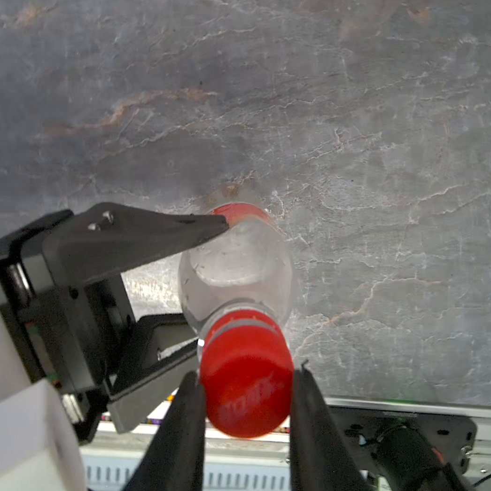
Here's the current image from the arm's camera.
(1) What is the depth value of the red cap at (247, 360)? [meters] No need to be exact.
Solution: 0.09 m.
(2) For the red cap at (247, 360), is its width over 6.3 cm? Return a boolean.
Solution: False
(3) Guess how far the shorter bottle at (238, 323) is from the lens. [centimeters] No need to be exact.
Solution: 10 cm.
